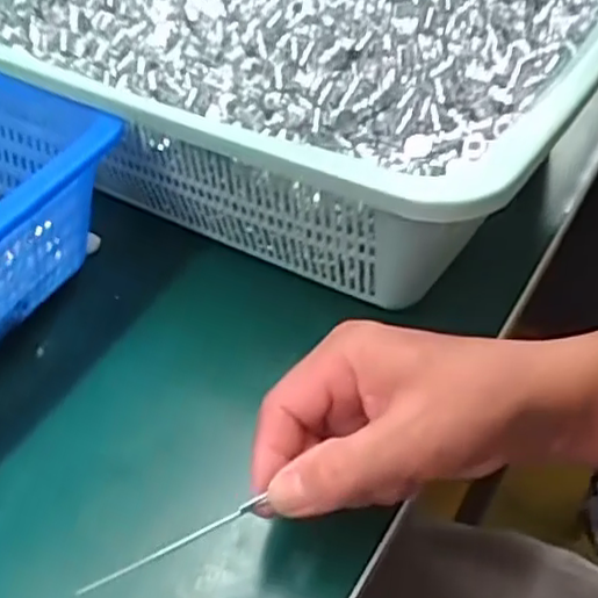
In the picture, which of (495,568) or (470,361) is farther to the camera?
(495,568)

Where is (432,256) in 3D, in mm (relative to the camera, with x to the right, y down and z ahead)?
(71, -23, 425)

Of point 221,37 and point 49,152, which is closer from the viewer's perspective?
point 49,152

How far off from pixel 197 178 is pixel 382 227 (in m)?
0.119

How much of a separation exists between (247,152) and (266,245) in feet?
0.325

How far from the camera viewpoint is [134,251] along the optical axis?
526 millimetres

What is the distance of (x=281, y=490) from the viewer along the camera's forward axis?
0.321 metres

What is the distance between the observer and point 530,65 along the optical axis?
46.3 centimetres

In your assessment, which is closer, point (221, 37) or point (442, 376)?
point (442, 376)

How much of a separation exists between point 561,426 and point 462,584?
0.245 metres

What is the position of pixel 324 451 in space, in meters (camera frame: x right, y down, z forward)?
(0.010, 0.063, 0.322)

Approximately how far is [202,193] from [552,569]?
33.3 centimetres

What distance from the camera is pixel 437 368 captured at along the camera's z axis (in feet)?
1.071

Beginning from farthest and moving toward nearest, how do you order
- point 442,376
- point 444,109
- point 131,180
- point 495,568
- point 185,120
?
point 495,568 > point 131,180 > point 444,109 > point 185,120 > point 442,376

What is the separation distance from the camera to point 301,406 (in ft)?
1.100

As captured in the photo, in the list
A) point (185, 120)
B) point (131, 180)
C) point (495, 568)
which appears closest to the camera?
point (185, 120)

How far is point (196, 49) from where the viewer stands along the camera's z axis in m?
0.535

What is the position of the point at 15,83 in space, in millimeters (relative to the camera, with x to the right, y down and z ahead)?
(-165, -126, 450)

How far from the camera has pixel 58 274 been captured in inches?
18.13

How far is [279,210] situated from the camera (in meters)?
0.437

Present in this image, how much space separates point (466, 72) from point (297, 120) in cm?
9.9

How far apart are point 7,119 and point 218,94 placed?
0.428 ft

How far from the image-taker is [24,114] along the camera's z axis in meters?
0.461
